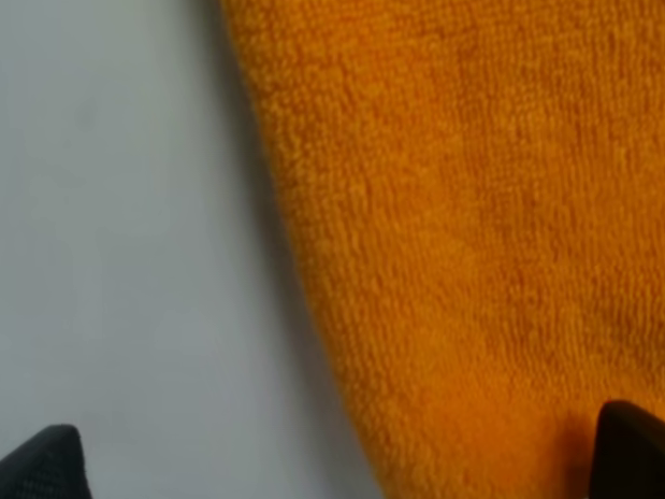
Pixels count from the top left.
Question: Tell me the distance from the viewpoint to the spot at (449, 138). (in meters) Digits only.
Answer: 0.108

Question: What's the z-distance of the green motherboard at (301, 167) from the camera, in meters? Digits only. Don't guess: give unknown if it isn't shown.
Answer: unknown

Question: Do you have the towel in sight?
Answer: yep

